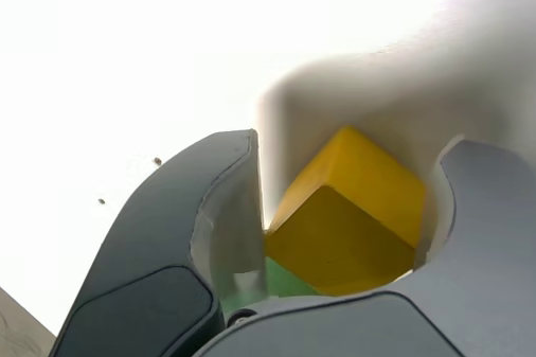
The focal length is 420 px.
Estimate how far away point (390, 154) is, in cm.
15.8
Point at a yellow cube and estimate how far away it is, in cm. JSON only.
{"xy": [342, 232], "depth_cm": 13.5}
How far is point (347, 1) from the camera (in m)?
0.13
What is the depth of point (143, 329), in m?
0.07
